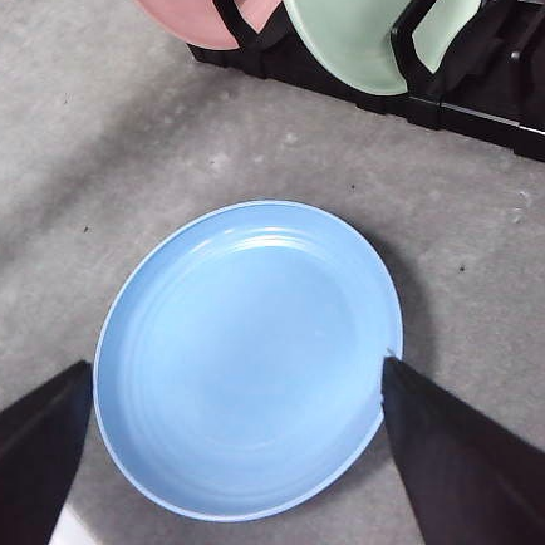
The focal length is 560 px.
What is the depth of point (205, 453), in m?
0.331
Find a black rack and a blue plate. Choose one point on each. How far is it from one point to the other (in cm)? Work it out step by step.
Black rack: at (530, 79), depth ≈ 33.0 cm
Blue plate: at (248, 337), depth ≈ 36.1 cm
Offset across the image ≈ 22.5 cm
Depth offset = 36.1 - 33.0 = 3.1 cm
Straight-line distance = sqrt(offset across the image^2 + depth offset^2) = sqrt(22.5^2 + 3.1^2) = 22.7 cm
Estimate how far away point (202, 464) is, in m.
0.327
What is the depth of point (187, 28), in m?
0.473
